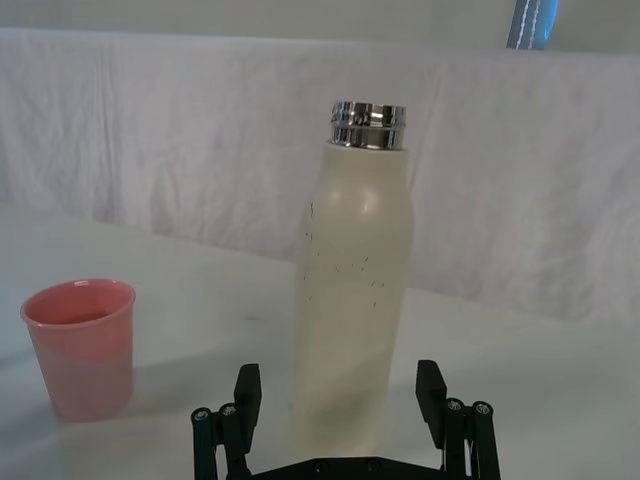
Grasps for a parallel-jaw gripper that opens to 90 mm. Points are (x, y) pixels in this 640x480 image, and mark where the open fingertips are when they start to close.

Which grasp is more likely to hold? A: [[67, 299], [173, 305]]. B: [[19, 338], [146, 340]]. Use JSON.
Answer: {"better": "B", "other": "misses"}

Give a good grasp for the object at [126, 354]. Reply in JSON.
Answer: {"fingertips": [[8, 354], [152, 322]]}

